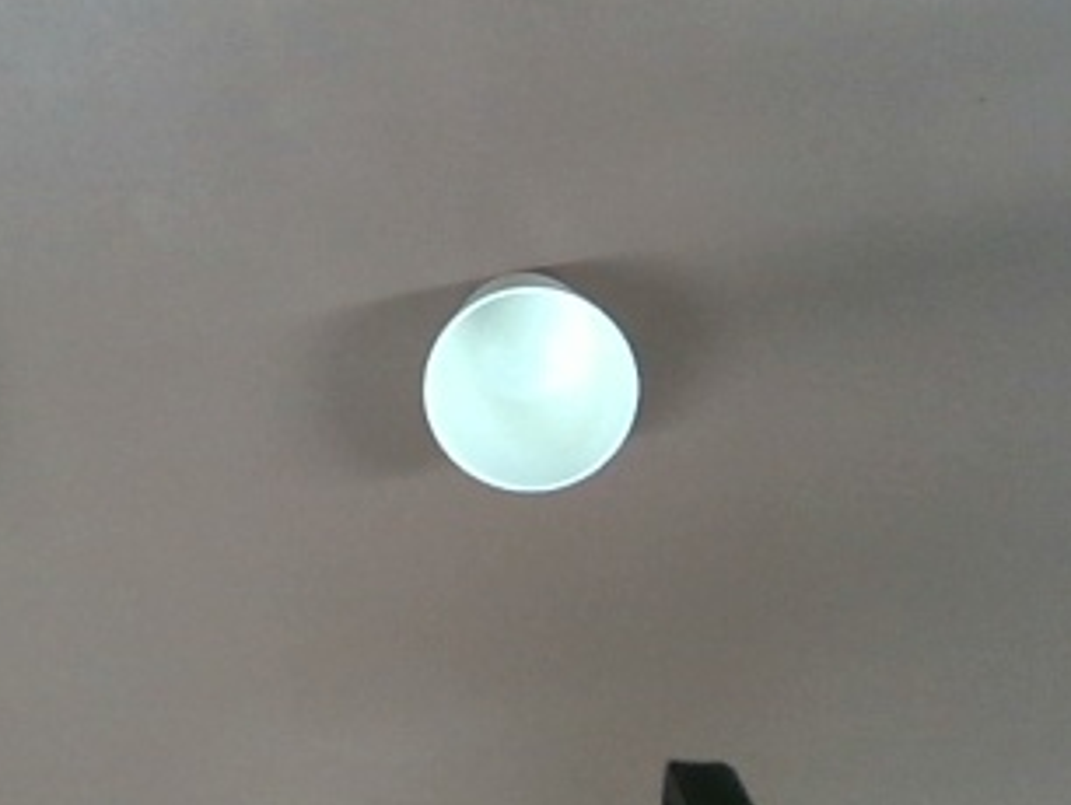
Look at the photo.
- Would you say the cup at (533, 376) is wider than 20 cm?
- No.
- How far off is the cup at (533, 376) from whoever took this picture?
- 540 mm.
